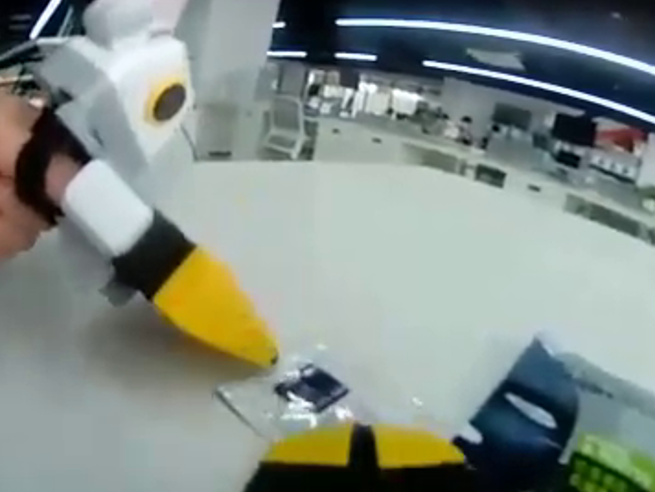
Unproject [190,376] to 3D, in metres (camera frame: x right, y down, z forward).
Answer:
(-0.055, 0.051, 0.140)

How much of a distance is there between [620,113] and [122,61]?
6012 millimetres

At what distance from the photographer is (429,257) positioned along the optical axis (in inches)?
12.61

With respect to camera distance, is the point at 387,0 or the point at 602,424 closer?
the point at 602,424

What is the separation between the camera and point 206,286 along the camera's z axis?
0.425ft

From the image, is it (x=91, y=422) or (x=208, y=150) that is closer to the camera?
(x=91, y=422)

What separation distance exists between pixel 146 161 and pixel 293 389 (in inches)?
5.39

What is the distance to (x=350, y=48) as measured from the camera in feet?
17.552

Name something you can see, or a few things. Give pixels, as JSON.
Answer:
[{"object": "small clear sachet", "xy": [295, 391]}]

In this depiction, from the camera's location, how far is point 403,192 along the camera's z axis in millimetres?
594

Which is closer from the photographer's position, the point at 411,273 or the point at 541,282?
the point at 411,273

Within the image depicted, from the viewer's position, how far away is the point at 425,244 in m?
0.354

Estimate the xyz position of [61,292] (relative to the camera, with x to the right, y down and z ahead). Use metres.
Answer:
(-0.145, 0.023, 0.173)

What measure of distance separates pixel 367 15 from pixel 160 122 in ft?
19.055

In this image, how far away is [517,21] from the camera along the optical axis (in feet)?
12.010

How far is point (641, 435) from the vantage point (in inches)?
4.57

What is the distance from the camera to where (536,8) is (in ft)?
10.530
